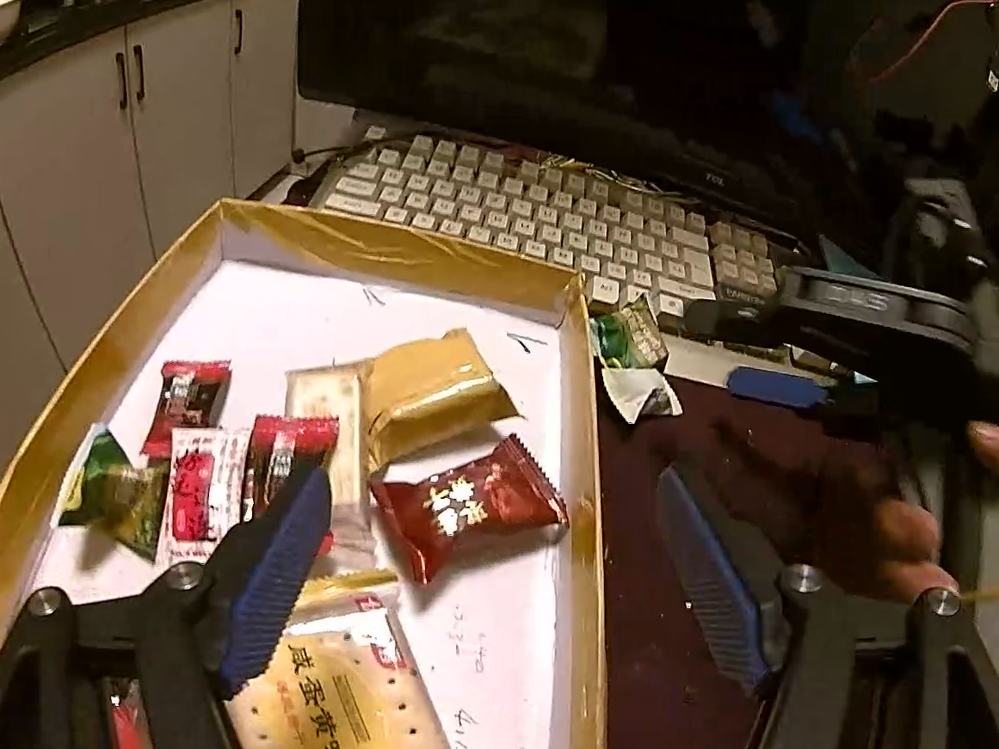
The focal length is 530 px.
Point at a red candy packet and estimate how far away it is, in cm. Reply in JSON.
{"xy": [466, 502], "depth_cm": 19.7}
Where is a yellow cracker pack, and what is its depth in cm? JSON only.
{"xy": [343, 714], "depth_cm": 13.5}
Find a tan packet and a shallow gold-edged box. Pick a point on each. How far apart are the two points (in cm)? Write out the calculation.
Tan packet: at (432, 388), depth ≈ 23.2 cm
Shallow gold-edged box: at (592, 456), depth ≈ 21.5 cm
Gap in the image plane ≈ 7.3 cm
Depth gap = 23.2 − 21.5 = 1.7 cm
Straight-line distance = √(gap in the image plane² + depth gap²) = √(7.3² + 1.7²) = 7.5 cm
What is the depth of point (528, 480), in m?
0.219
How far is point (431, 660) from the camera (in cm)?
17.3
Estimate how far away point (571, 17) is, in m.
0.325
